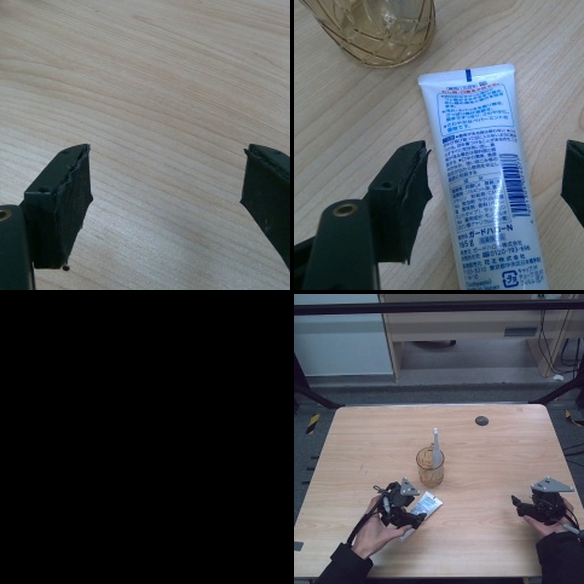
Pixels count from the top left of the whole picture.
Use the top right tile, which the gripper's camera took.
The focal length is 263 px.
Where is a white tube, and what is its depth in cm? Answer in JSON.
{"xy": [486, 181], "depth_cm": 12.7}
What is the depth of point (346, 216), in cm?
6.3
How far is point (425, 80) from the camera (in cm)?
16.7
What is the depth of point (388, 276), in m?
0.14
